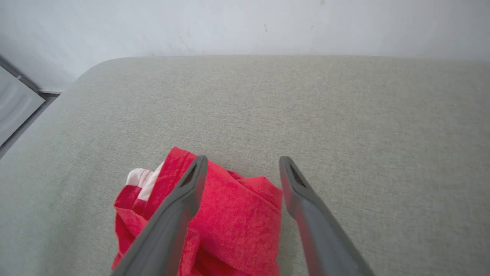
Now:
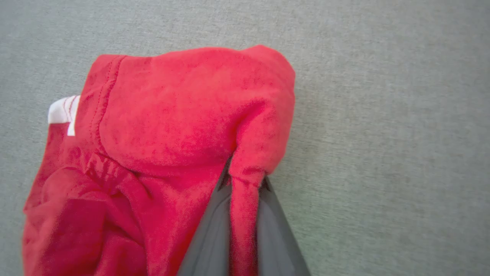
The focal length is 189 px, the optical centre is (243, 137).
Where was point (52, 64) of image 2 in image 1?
[161, 142]
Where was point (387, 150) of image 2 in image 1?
[427, 220]
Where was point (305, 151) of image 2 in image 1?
[360, 219]
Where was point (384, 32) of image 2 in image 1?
[409, 125]
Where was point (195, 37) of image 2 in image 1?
[265, 128]
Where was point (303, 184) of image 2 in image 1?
[361, 247]
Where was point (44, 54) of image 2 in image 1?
[154, 134]
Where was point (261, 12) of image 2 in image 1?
[311, 111]
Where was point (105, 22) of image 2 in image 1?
[199, 114]
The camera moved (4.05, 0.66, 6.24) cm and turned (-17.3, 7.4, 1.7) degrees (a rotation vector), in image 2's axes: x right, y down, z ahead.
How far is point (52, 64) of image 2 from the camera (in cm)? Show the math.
Same point in image 1: (161, 142)
Lens distortion: too large to triangulate
Estimated depth: about 18.3 cm
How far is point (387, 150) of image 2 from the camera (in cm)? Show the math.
Same point in image 1: (427, 220)
Lens distortion: too large to triangulate
Estimated depth: about 13.1 cm
